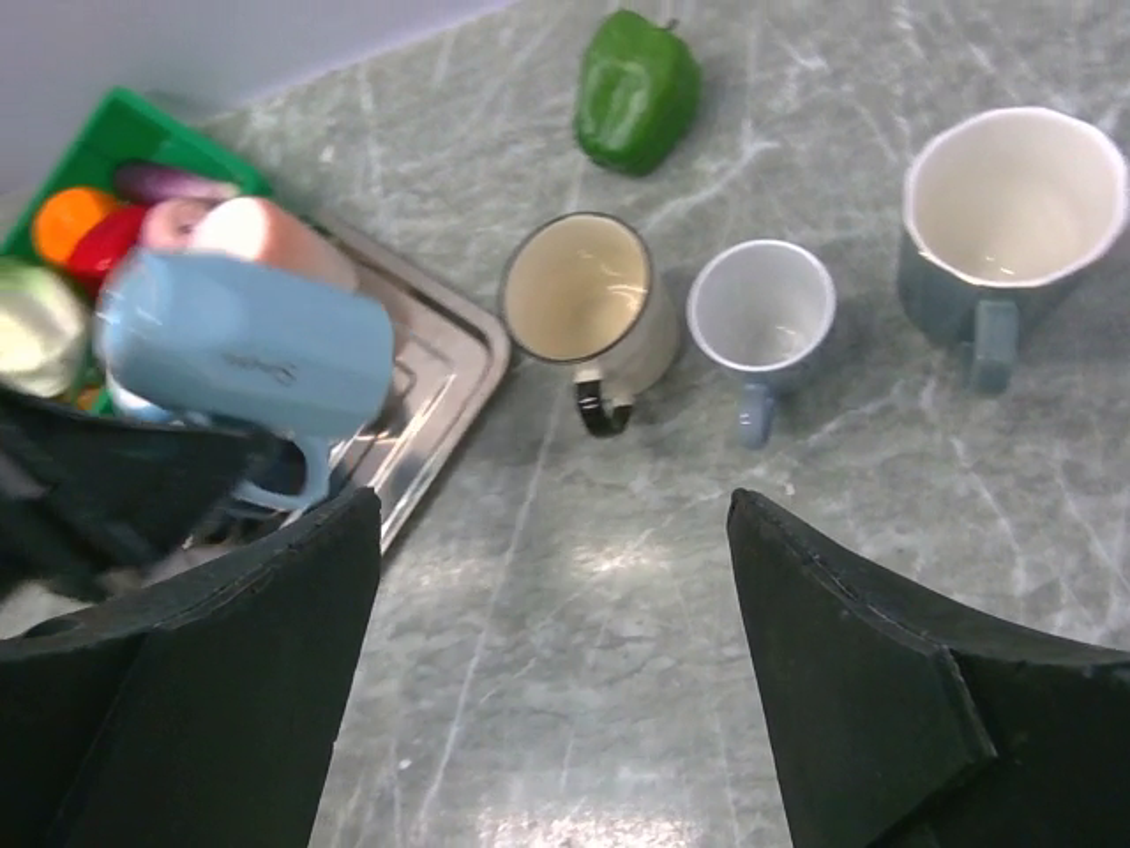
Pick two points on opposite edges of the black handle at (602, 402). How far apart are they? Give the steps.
Physical size ~ 3.2 cm
Opposite edges: (595, 380), (614, 436)
Apparent size = sqrt((614 - 595)**2 + (436 - 380)**2) = 59 px
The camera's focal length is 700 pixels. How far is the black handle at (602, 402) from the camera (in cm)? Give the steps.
Depth = focal length * physical size / apparent size = 700 * 3.2 / 59 = 38.0 cm
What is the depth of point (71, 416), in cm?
26.0
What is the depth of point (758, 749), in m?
0.37
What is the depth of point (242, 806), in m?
0.09
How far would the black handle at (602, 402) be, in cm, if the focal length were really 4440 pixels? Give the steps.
Depth = focal length * physical size / apparent size = 4440 * 3.2 / 59 = 240.8 cm
